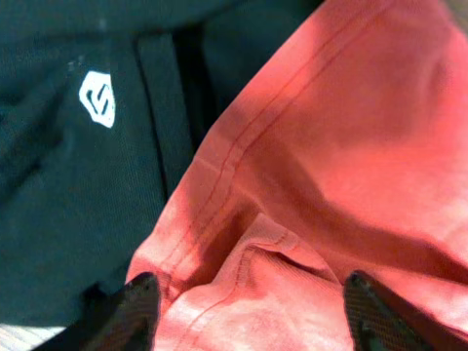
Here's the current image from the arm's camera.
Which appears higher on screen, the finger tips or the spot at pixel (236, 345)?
The finger tips are higher in the image.
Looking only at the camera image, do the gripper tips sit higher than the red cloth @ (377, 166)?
No.
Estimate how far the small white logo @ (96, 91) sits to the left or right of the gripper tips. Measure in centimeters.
Roughly 6 centimeters to the left for the small white logo @ (96, 91).
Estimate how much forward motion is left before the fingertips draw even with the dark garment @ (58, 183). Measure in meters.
About 0.04 meters, forward only.
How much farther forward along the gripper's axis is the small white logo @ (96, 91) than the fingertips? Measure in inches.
Something like 2 inches.
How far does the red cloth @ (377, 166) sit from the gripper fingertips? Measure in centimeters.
It's 9 centimeters.
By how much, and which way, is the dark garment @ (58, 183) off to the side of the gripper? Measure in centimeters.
8 centimeters to the left, more or less.
